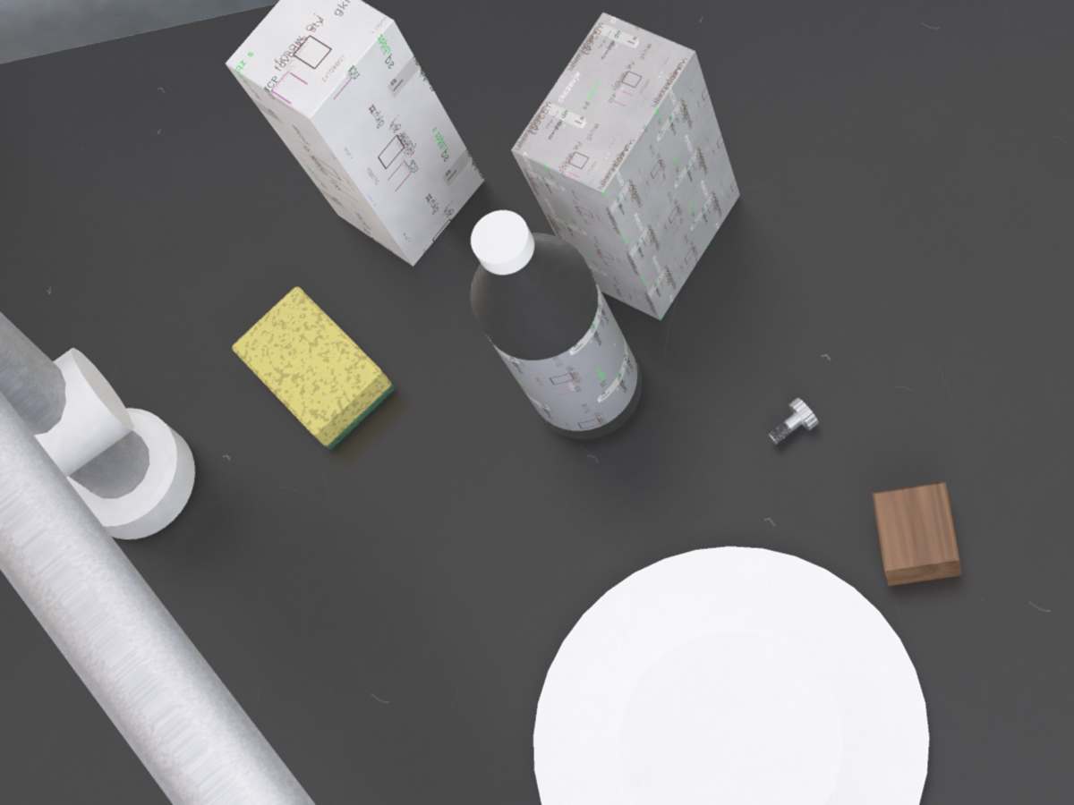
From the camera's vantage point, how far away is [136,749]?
0.757 metres

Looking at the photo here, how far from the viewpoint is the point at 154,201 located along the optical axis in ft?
4.133

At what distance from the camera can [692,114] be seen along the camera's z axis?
1.036m

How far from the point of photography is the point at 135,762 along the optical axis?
3.650ft

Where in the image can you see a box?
[631,163]

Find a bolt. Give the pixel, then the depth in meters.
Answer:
[795, 420], 1.076 meters

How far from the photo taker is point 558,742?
104.0 centimetres

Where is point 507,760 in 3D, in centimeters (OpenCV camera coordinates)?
(-1.7, 20.4, 105.7)

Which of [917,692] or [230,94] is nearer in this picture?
[917,692]

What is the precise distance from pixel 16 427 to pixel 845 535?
47.8cm

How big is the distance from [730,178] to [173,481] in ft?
1.274

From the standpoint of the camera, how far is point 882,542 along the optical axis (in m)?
1.017

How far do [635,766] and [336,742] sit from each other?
0.588 ft

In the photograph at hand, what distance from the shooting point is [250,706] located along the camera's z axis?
3.634ft

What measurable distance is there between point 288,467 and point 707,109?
34.3 cm

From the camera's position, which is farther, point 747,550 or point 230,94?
point 230,94

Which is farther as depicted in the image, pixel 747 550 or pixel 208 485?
pixel 208 485

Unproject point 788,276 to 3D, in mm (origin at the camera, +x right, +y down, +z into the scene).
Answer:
(153, -76, 1125)

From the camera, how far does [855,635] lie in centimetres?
102.2
